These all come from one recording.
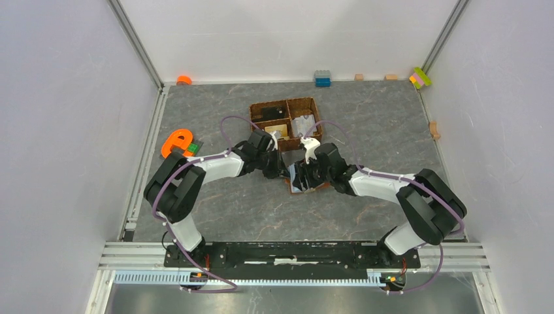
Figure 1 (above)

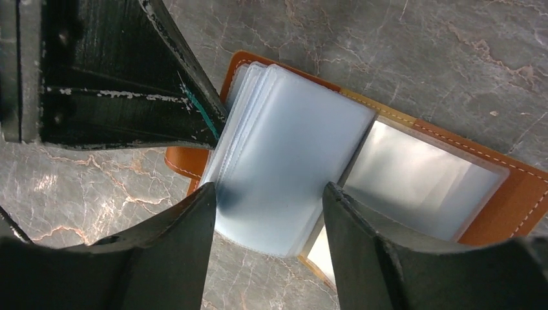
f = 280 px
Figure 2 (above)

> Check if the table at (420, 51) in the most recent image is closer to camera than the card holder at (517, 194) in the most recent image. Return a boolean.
false
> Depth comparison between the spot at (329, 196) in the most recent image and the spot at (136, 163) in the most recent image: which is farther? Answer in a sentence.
Between the spot at (329, 196) in the most recent image and the spot at (136, 163) in the most recent image, the more distant from the lens is the spot at (136, 163) in the most recent image.
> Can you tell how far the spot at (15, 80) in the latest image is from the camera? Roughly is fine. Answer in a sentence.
The spot at (15, 80) in the latest image lies at roughly 8 cm from the camera.
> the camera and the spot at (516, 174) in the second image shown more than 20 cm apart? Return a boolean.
false
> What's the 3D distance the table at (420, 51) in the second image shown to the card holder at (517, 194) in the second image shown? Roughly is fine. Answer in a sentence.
Measured in 3D, the distance from the table at (420, 51) in the second image shown to the card holder at (517, 194) in the second image shown is 8 cm.
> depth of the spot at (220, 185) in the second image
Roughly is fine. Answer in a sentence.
The z-distance from the camera to the spot at (220, 185) in the second image is 14 cm.
